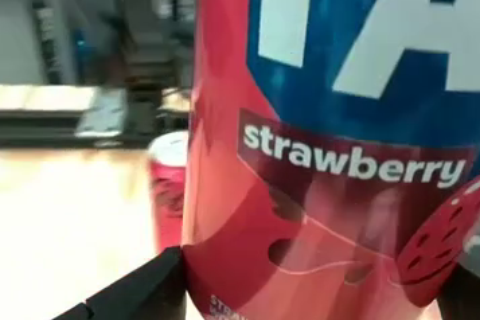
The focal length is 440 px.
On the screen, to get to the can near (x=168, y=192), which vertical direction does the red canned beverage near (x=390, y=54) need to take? Down.
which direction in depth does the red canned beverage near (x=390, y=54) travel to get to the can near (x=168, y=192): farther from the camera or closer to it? Farther.
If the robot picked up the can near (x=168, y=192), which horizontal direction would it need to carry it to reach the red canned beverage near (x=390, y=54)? Right.
